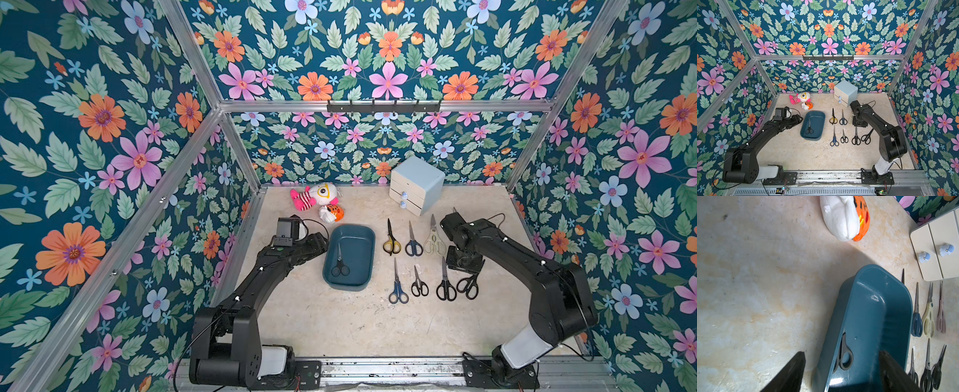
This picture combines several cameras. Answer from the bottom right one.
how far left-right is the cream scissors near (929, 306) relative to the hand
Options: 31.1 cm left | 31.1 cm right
31.1 cm right
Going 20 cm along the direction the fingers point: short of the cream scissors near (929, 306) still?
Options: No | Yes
Yes
